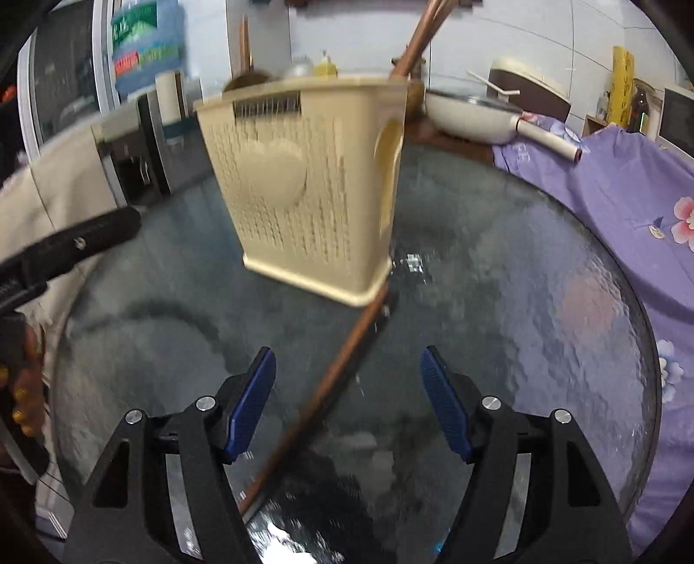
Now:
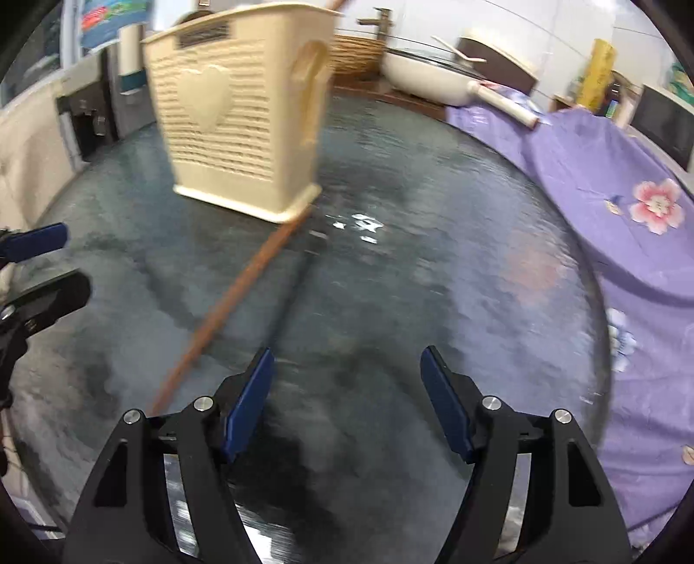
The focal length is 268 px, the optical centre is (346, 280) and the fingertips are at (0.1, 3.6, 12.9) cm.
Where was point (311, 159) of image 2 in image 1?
[389, 238]
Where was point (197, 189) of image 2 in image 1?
[266, 264]
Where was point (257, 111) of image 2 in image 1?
[334, 194]
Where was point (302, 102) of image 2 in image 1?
[381, 184]
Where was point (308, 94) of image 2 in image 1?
[385, 173]
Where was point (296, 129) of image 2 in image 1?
[375, 211]
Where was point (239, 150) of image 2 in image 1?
[314, 231]
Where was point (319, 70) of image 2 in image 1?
[395, 147]
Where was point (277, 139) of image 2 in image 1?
[357, 224]
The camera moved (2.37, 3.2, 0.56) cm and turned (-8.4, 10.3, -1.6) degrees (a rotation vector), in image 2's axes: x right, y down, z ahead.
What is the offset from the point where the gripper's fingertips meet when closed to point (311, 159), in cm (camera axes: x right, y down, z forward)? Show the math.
Match in image 1: (389, 238)
Lens distortion: too large to triangulate
Estimated depth ~ 19.9 cm
Right of the camera ~ -2.8 cm
Down from the camera ~ -9.7 cm
Offset = (right, down, depth) - fingertips = (-2.8, -9.7, 19.9) - (0.1, 3.6, 12.9) = (-2.9, -13.3, 7.0) cm
Is that point where the fingertips would close? no
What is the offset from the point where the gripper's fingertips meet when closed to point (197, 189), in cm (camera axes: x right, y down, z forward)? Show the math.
Match in image 1: (266, 264)
Lens distortion: too large to triangulate
Estimated depth ~ 20.8 cm
Right of the camera ~ -13.7 cm
Down from the camera ~ -8.4 cm
Offset = (right, down, depth) - fingertips = (-13.7, -8.4, 20.8) - (0.1, 3.6, 12.9) = (-13.8, -12.0, 7.9) cm
Is that point where the fingertips would close? no
